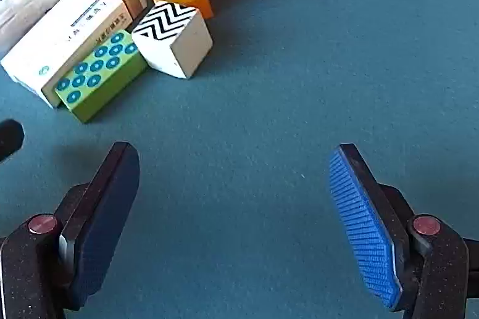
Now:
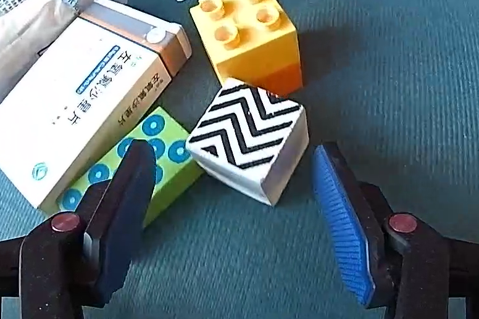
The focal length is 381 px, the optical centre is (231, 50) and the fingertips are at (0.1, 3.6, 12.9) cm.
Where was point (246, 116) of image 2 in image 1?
[166, 16]
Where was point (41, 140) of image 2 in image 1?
[46, 54]
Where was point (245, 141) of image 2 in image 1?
[164, 27]
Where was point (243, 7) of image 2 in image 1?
out of view
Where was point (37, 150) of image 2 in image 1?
[43, 60]
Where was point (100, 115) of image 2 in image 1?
[84, 34]
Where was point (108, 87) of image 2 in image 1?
[90, 20]
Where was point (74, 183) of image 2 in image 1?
[67, 74]
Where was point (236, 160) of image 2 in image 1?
[158, 36]
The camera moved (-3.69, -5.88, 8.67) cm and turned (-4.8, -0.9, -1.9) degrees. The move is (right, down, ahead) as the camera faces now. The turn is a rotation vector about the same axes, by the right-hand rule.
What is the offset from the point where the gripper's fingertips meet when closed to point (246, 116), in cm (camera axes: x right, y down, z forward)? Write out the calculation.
Same point in image 1: (166, 16)
Lens distortion: small
Corrected for the turn = (166, 16) rotated by (4.8, 0.9, 1.9) degrees = (173, -18)
Shift in y = -18 - 116 = -134 px
Pixels from centre = -18 - 50 = -68 px
Depth = (focal length × move down - pixels from centre × move ahead) / shift = (381 × (-5.88) - (-68) × 8.67) / (-134) = (-2240.28 - (-589.56)) / (-134) = -1650.72 / (-134) = 12.3 cm
Right of the camera = (x - centre x) × depth / focal length = (246 - 231) × 12.3 / 381 = 0.5 cm
Down from the camera = (y - centre y) × depth / focal length = (116 - 50) × 12.3 / 381 = 2.1 cm
From the fingertips = (right, down, depth) - fingertips = (0.5, 2.1, 12.3) - (0.1, 3.6, 12.9) = (0.4, -1.5, -0.6) cm
Is that point where the fingertips would close? maybe
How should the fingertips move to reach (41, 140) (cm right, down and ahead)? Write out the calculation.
Same point in image 1: (46, 54)
Lens distortion: too large to triangulate
Depth ≈ 14.4 cm
Right of the camera ≈ -8.1 cm
Down from the camera ≈ 3.8 cm
From the fingertips = (right, down, depth) - fingertips = (-8.1, 3.8, 14.4) - (0.1, 3.6, 12.9) = (-8.2, 0.2, 1.5) cm
Is that point where the fingertips would close? no
